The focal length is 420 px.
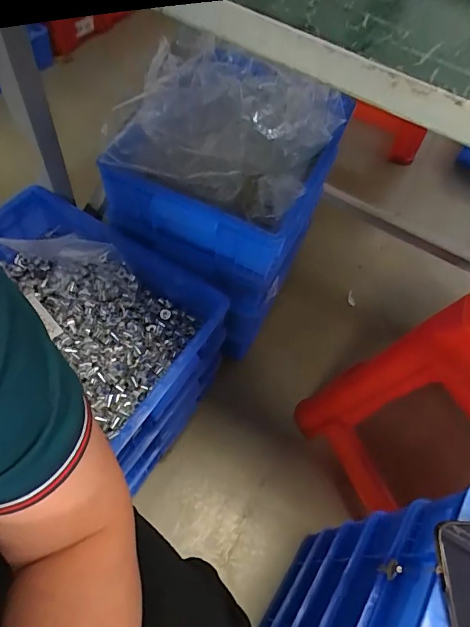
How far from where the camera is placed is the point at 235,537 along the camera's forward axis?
76.3 centimetres

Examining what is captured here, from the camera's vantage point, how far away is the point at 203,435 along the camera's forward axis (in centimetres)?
83.8

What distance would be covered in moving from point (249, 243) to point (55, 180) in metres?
0.328

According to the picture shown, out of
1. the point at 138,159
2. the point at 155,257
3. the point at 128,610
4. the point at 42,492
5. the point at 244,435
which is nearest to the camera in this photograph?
the point at 42,492

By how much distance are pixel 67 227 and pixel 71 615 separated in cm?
54.3

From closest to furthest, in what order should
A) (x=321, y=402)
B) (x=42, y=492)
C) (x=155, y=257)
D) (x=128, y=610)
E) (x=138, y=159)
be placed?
(x=42, y=492), (x=128, y=610), (x=138, y=159), (x=155, y=257), (x=321, y=402)

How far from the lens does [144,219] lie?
0.620 metres

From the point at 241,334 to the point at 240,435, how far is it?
230 millimetres

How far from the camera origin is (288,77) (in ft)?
1.871

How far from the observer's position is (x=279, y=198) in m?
0.618

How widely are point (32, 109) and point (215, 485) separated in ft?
2.231

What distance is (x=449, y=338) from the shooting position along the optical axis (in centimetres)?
47.1

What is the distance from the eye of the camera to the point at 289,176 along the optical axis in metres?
0.632

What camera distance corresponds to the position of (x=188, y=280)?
0.651 m

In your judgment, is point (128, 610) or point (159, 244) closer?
point (128, 610)

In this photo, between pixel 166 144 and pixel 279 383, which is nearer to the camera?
pixel 166 144

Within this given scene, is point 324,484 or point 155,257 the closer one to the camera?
point 155,257

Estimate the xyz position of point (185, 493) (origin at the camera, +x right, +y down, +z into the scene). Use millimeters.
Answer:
(-92, 337, 789)

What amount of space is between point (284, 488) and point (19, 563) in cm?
57.7

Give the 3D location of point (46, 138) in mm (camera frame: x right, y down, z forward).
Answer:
(-264, -245, 587)

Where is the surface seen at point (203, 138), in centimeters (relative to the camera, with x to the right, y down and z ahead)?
(-4.8, -26.3, 63.1)

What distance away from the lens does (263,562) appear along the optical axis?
29.31 inches

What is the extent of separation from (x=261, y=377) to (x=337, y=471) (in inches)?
9.55
